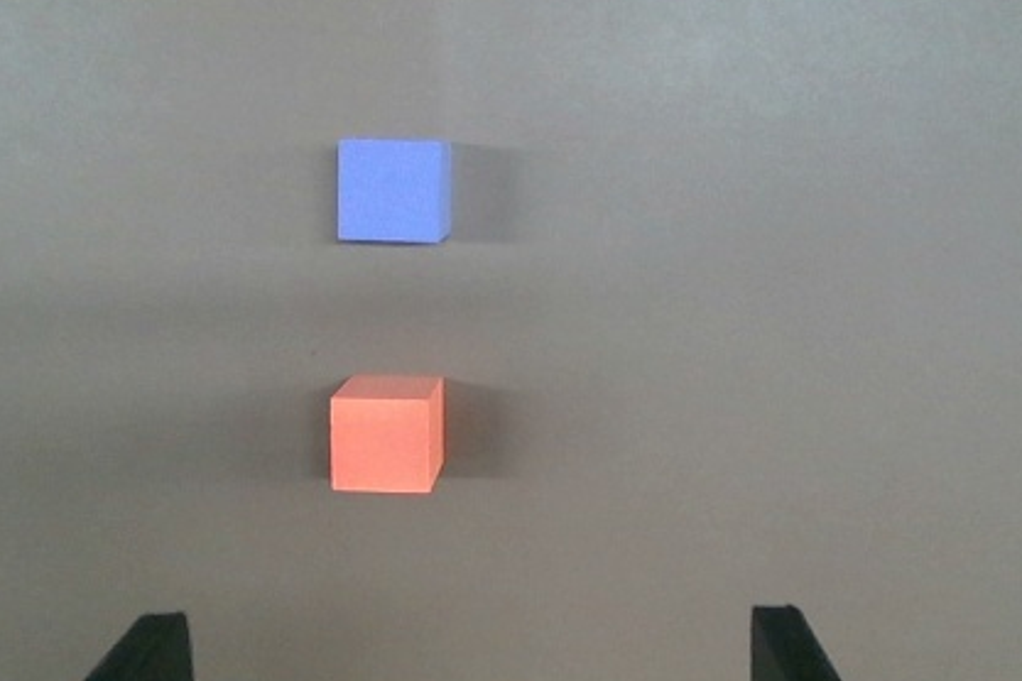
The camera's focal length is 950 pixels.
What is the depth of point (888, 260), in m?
0.614
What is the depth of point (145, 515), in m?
0.666
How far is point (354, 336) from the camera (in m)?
0.639
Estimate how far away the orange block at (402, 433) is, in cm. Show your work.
Real span ≈ 6.8 cm
Edge pixels: (332, 433), (442, 433)
Span in the image = 442 − 332 = 110 px
Distance from the camera = focal length × real span ÷ span in the image = 950 × 6.8 ÷ 110 = 58.7 cm
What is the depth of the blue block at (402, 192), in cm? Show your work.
Real span ≈ 6.6 cm
Edge pixels: (339, 192), (449, 192)
Span in the image = 449 − 339 = 110 px
Distance from the camera = focal length × real span ÷ span in the image = 950 × 6.6 ÷ 110 = 57.0 cm
